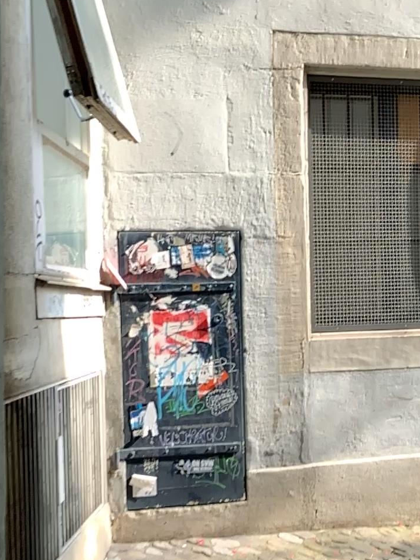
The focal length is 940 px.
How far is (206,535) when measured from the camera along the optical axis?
13.6 ft

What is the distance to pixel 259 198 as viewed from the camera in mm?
4375

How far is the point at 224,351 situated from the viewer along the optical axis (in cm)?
430

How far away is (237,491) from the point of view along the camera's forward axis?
4327 mm

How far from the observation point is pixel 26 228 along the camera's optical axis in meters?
2.91

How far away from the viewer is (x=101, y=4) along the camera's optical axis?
4169 millimetres

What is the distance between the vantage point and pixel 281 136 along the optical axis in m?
4.42

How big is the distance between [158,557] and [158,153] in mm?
1764

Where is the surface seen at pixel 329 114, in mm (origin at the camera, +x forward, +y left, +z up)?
(4586, -577, 798)

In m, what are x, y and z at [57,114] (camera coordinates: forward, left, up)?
(3.50, 0.56, 0.61)

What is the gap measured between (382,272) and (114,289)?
54.2 inches

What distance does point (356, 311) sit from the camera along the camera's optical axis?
15.0 ft

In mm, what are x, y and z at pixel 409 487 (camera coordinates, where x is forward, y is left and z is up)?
(4558, -973, -1016)

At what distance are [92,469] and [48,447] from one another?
25.4 inches

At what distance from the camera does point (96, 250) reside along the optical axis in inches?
159
